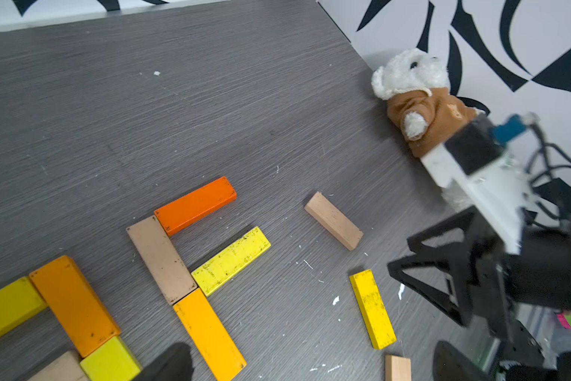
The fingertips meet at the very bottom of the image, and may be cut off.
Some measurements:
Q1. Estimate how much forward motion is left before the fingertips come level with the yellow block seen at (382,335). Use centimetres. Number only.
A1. 16.0

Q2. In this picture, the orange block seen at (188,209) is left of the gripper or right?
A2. left

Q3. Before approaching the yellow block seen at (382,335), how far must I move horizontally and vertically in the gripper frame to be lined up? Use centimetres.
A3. right: 9.9 and down: 18.7

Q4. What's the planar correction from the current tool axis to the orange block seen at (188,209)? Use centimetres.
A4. left: 13.8 and down: 3.8

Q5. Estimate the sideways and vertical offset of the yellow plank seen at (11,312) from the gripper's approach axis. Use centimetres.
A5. left: 24.8 and down: 7.5

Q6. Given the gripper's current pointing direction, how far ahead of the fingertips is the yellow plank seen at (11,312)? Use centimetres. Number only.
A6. 9.2

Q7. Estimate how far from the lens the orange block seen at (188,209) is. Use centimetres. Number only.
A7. 29.4

